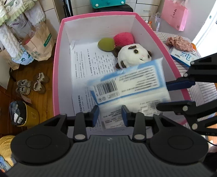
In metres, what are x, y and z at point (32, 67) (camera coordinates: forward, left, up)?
(1.013, 0.994, 0.207)

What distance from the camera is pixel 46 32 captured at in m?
0.775

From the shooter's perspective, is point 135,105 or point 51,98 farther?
point 51,98

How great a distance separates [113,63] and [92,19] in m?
0.134

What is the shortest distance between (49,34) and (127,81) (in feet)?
3.502

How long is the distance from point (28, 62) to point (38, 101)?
17.72 inches

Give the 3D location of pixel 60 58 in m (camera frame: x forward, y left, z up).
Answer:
(0.170, 0.091, 0.048)

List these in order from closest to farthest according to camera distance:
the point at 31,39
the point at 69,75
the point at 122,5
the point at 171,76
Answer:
the point at 171,76
the point at 69,75
the point at 31,39
the point at 122,5

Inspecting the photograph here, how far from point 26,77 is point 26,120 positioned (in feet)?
2.228

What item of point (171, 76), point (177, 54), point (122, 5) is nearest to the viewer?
point (171, 76)

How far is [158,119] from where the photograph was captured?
0.084 m

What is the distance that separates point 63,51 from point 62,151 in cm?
20.1

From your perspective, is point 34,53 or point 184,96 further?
point 34,53

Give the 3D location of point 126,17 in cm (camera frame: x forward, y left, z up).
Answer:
(23.5, -4.8, 18.2)

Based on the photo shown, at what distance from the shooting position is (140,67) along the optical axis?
0.480 ft

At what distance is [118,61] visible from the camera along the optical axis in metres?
0.223

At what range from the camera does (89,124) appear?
103 mm

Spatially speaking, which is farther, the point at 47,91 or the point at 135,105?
the point at 47,91

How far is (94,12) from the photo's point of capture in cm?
70.2

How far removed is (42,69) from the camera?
3.312ft

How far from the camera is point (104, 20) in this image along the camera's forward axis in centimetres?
23.3

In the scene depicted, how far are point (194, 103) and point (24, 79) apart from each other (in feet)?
4.457

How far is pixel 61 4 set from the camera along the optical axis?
78.3 centimetres
